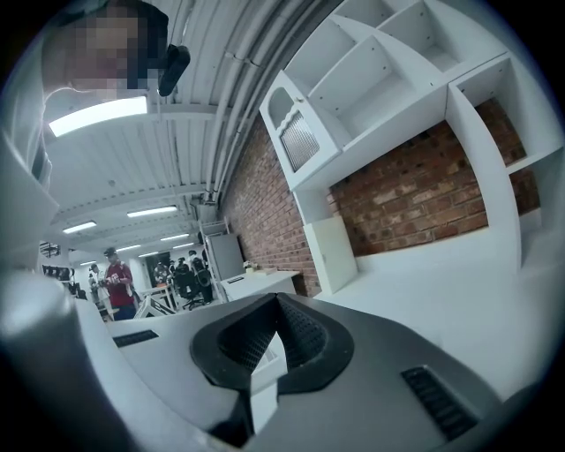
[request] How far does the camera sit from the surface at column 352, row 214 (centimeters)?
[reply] 70.7 cm
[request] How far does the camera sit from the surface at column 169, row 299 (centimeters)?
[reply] 235.9 cm
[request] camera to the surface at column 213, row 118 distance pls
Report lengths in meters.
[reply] 1.229 m
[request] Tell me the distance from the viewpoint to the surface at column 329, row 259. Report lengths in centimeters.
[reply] 54.1 cm
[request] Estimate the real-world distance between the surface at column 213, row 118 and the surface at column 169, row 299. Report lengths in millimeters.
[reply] 3692 mm
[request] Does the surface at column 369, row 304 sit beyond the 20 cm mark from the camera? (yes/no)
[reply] yes
